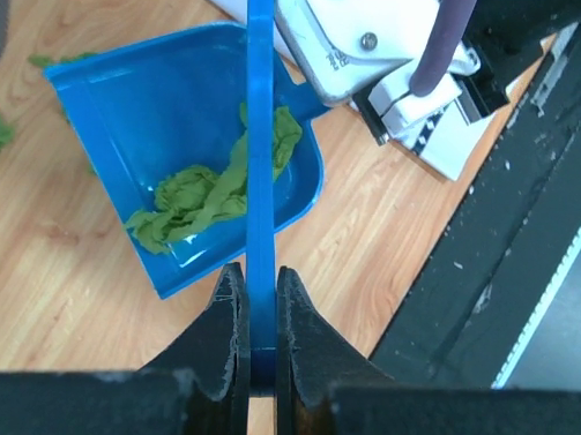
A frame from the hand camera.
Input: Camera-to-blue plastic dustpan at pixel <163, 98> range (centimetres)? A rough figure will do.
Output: 26 centimetres.
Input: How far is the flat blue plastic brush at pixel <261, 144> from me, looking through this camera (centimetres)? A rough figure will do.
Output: 14 centimetres.
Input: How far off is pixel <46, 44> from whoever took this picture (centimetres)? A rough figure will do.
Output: 40 centimetres.
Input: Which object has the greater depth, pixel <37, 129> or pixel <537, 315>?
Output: Pixel <537, 315>.
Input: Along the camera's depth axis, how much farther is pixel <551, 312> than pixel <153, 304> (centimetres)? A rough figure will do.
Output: 7 centimetres.
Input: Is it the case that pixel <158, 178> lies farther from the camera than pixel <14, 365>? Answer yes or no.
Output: No.
